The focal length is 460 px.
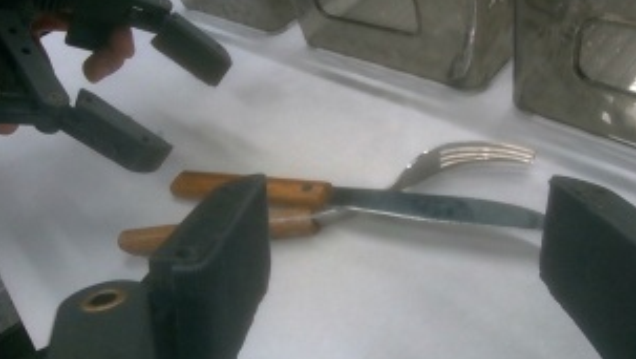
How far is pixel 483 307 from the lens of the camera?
0.17 metres

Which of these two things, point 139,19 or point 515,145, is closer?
point 515,145

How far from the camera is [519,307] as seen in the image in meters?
0.17

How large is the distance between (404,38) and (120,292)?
0.23 metres

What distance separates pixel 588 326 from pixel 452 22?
0.18m

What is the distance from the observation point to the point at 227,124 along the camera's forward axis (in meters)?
0.30

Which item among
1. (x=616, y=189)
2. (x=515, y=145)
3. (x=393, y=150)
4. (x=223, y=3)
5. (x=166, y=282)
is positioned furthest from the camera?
(x=223, y=3)

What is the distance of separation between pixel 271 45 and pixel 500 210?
0.798 feet

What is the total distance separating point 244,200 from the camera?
87 millimetres

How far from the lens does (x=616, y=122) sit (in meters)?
0.19

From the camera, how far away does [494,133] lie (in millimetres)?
231

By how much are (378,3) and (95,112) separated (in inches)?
6.16

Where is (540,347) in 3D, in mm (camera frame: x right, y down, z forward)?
(79, 60, 155)

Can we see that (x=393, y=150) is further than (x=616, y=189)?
Yes

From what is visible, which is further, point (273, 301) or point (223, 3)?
point (223, 3)

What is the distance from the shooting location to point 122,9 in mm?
242

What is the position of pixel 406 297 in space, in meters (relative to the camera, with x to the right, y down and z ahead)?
(0.036, 0.048, 0.184)

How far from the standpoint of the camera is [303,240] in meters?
0.22

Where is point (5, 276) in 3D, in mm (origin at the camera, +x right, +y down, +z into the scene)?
(-169, 52, 266)

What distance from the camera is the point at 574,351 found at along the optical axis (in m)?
0.15

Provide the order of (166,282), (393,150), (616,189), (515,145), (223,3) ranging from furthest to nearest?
(223,3)
(393,150)
(515,145)
(616,189)
(166,282)

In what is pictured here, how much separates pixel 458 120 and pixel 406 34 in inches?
2.31

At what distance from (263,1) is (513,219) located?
0.26 meters
